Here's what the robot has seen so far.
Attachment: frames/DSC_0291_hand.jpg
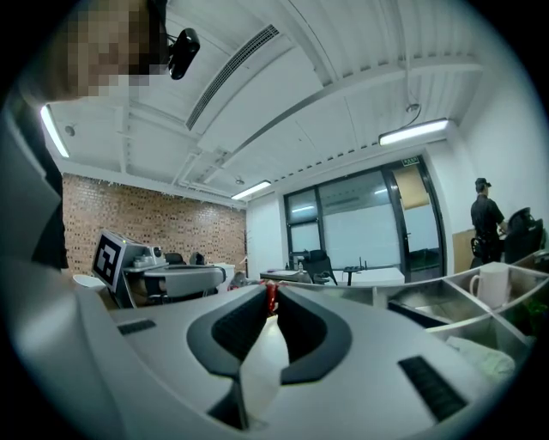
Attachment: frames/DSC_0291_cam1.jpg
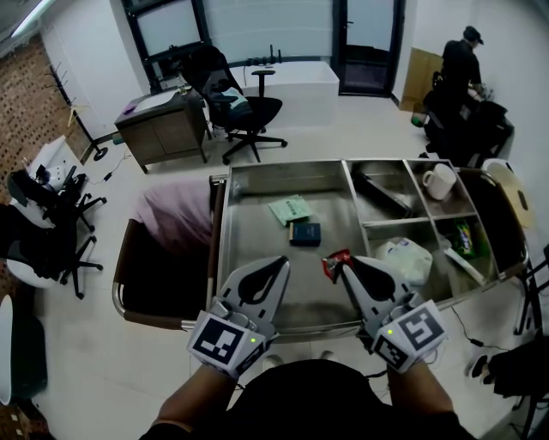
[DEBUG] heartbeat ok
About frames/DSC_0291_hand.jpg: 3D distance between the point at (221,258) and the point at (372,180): 14 feet
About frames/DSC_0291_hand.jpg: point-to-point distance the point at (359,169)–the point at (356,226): 4 feet
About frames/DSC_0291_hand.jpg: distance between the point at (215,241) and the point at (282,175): 8 feet
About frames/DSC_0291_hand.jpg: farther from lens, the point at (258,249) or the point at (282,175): The point at (258,249)
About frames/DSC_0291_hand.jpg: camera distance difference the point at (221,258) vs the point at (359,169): 3 feet
